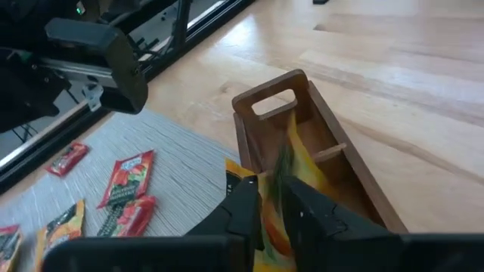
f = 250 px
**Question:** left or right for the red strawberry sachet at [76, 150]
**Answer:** Going by the photo, left.

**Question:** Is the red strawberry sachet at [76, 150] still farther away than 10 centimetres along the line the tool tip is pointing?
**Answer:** yes

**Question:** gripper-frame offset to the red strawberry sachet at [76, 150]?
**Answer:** Go 30.0 centimetres left, 10.7 centimetres down and 28.9 centimetres forward.

